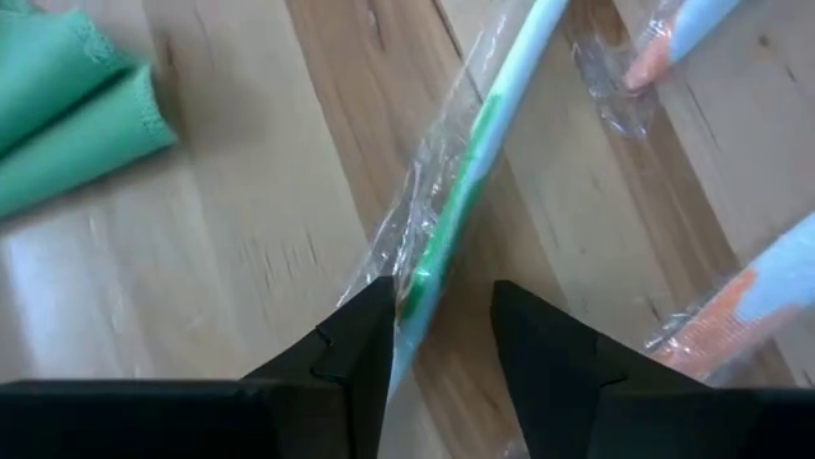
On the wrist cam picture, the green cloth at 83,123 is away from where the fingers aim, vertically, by 45 mm up.
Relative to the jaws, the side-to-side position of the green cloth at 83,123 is 102 mm to the left.
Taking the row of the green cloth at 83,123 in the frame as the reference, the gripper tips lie below it.
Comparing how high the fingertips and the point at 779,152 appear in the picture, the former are lower.
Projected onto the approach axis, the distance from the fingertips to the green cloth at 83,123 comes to 21 mm.
